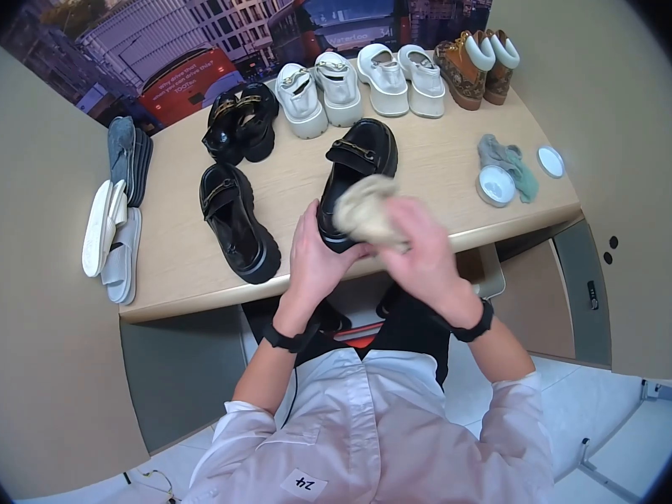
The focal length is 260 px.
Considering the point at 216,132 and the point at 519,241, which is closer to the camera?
the point at 216,132

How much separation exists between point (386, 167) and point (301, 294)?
258 millimetres

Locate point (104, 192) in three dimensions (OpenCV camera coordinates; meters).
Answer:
(-0.566, -0.153, 0.434)

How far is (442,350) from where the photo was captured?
54.3cm

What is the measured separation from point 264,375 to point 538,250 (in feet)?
3.076

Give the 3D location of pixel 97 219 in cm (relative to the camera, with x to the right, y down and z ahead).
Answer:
(-55.2, -8.2, 40.7)

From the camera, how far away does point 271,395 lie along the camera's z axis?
366 millimetres

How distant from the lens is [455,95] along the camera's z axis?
494 millimetres

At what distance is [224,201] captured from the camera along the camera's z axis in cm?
40.8

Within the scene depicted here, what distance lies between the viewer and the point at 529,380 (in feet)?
0.915

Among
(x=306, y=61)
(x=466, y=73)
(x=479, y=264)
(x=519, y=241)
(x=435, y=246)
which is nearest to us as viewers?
(x=435, y=246)

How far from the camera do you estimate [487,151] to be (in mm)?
444

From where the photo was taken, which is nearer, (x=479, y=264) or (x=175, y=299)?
(x=175, y=299)

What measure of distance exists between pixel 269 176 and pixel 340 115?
19.7cm

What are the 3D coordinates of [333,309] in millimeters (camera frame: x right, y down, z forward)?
(-9, 241, 1067)

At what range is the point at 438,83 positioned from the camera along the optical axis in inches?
16.50

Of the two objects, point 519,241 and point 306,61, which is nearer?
point 306,61

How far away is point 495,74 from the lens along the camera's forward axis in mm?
414

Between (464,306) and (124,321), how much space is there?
737 millimetres

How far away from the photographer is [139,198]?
1.780ft

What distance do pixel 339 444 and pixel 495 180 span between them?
0.525m

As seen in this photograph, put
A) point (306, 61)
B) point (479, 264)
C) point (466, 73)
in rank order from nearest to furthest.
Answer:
1. point (466, 73)
2. point (306, 61)
3. point (479, 264)

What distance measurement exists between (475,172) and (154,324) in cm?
80.7
